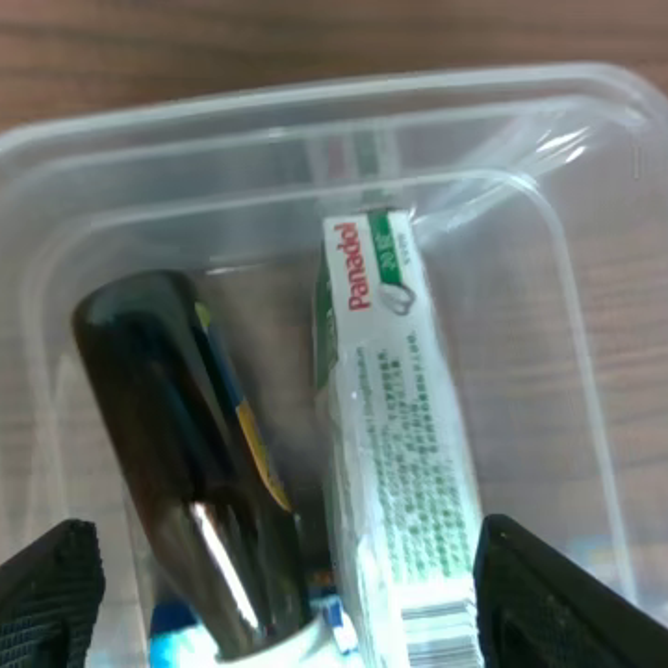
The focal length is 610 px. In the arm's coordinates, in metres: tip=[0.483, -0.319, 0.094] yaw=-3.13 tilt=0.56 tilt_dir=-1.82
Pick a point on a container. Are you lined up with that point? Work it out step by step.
Container: pixel (633, 334)
Where the gripper would land: (240, 501)
Gap right in the image ≈ 0.148 m
Gap up in the image ≈ 0.045 m
Image right, in the arm's axes = (cos(yaw), sin(yaw)) = (cos(-3.13), sin(-3.13)) = (-1.000, -0.012)
Image up, in the arm's axes = (-sin(yaw), cos(yaw)) = (0.012, -1.000)
Move = gap right · image right + gap up · image up = 0.148 · (-1.000, -0.012) + 0.045 · (0.012, -1.000) = (-0.147, -0.047) m
Goal = tip + move = (0.483, -0.319) + (-0.147, -0.047) = (0.336, -0.366) m
Length of the move = √((-0.147)² + (-0.047)²) = 0.154 m
Lined up (within 0.02 m)? 0.154 ≥ 0.02, so no
